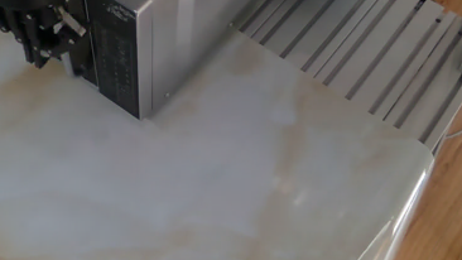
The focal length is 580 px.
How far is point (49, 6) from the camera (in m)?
0.53
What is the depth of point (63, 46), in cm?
57.1
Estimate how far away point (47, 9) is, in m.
0.54
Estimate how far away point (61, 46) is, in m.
0.57
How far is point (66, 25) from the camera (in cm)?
55.5
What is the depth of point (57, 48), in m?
0.58
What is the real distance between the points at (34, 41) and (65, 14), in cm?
6.2
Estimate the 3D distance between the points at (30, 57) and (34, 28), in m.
0.08
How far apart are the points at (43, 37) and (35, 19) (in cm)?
3.7
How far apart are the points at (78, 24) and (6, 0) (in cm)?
7.4
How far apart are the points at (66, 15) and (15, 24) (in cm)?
6.1
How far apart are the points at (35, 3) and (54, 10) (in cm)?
2.6
